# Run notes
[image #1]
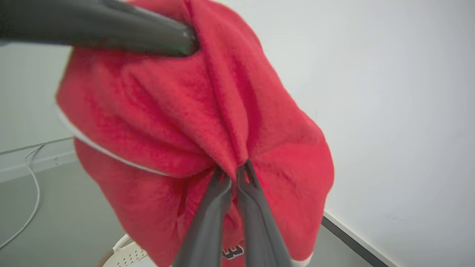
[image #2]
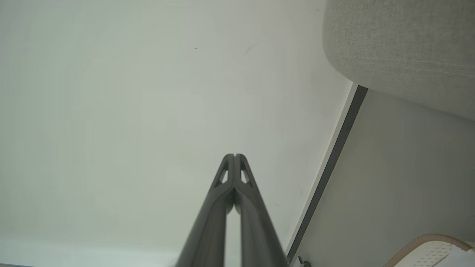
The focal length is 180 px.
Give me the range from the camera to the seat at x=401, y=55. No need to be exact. 181 millimeters
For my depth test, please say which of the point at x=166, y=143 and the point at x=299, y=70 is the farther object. the point at x=166, y=143
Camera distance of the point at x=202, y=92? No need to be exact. 603 millimeters
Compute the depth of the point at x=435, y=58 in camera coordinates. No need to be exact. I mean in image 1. 384 millimeters
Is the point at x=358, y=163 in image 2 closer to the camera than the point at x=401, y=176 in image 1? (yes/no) no
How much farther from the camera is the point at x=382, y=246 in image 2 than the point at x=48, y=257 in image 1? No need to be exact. 90 millimeters
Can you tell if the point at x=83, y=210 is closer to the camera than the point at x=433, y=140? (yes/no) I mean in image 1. no
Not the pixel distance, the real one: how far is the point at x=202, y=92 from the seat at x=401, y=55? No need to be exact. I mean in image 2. 519 millimeters
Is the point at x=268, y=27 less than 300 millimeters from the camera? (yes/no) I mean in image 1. no
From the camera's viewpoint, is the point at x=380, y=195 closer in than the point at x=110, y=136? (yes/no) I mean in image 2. yes
